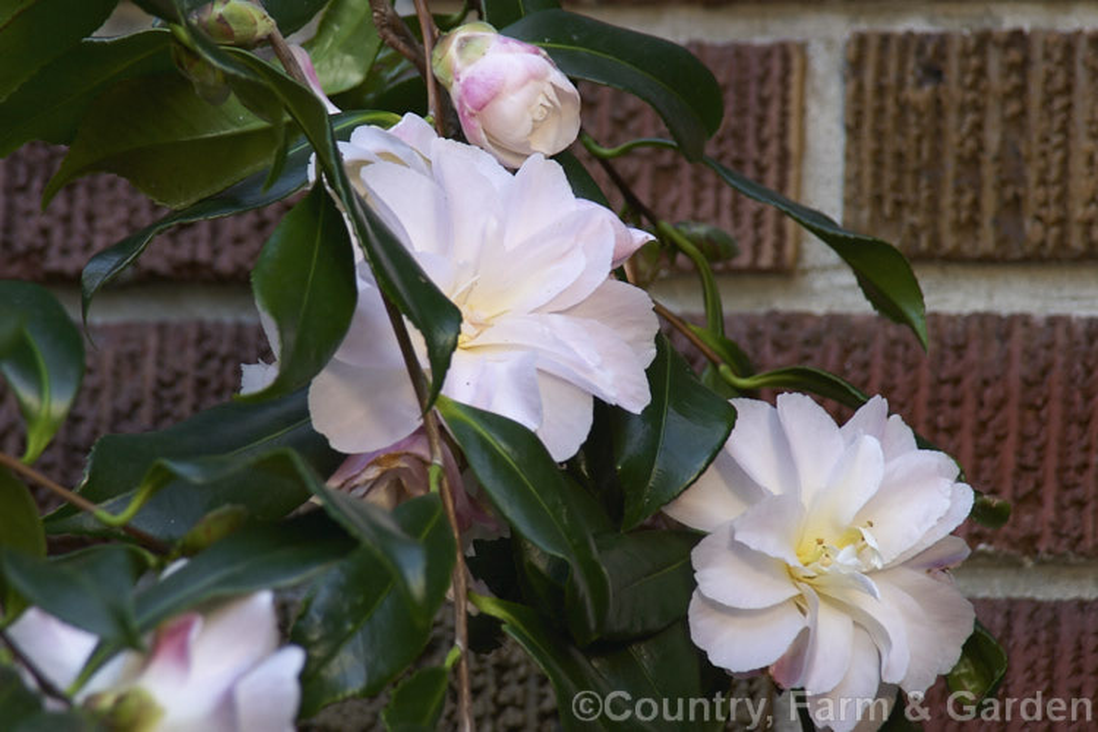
**Question:** What length does the pink-tipped flower bud at <507, 94> have?
**Answer:** ~1.3 in.

**Question:** Would you say the thin green stem at <703, 274> or the pale pink petal at <927, 622> is farther from the camera?
**Answer:** The thin green stem.

**Question:** How much is the width of the pink-tipped flower bud at <507, 94>?
**Answer:** ~0.9 in.

